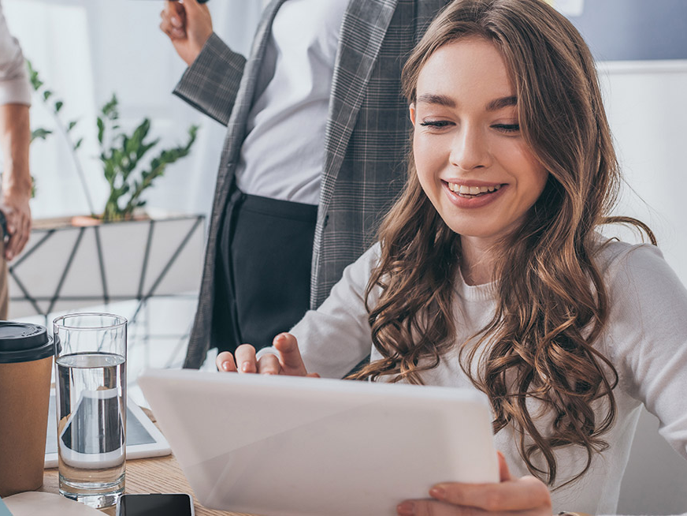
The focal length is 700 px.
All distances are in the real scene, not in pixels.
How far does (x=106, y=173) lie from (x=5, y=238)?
2.31ft

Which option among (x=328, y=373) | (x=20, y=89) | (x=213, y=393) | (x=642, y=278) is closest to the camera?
(x=213, y=393)

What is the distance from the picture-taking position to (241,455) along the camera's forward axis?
617 millimetres

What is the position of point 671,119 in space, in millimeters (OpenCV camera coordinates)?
(797, -336, 1705)

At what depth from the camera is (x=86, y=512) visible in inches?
26.9

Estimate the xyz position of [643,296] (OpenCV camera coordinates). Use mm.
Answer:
(391, 50, 916)

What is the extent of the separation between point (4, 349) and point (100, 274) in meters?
1.86

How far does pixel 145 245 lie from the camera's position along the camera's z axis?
8.47 feet

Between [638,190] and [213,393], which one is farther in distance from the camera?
[638,190]

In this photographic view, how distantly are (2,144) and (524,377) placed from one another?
1.70 metres

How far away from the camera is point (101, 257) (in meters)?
2.48

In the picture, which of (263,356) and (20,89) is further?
(20,89)

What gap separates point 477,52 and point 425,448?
608 mm

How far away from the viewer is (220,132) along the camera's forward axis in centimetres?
335

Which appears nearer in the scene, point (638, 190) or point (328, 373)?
point (328, 373)

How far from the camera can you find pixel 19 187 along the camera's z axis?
2009 millimetres

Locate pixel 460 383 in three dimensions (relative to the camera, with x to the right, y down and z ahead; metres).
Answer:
(0.18, 0.19, 1.05)

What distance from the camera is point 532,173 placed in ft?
3.20

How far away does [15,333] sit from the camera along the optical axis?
73 centimetres

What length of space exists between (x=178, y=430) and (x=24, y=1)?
2.65m

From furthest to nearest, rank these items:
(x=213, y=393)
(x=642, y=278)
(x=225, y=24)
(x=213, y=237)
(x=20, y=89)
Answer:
(x=225, y=24)
(x=20, y=89)
(x=213, y=237)
(x=642, y=278)
(x=213, y=393)

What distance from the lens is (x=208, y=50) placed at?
1.71 m

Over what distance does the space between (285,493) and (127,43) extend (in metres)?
2.79
